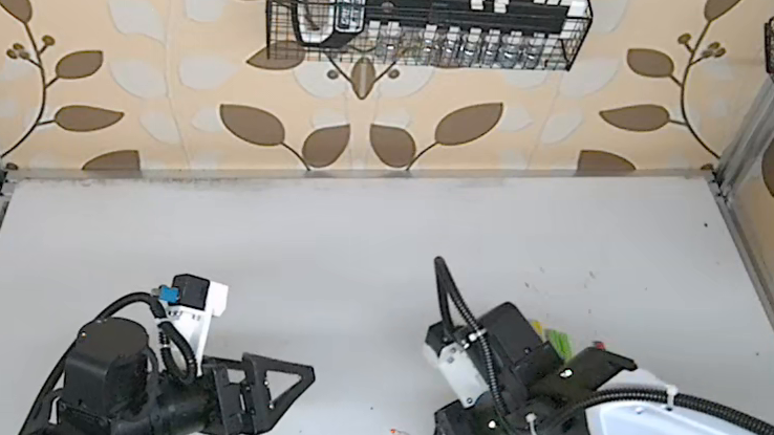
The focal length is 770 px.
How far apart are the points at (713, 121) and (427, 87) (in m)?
0.451
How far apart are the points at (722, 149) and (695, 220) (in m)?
0.148
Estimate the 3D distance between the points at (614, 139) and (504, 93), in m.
0.204
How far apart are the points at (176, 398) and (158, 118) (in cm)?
64.1
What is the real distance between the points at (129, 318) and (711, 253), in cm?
90.3
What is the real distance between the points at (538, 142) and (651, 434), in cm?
73.6
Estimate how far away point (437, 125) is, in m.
1.209
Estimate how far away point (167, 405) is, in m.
0.669
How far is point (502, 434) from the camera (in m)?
0.751
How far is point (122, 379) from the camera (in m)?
0.614
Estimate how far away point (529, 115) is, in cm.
119.3
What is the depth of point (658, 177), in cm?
123.3
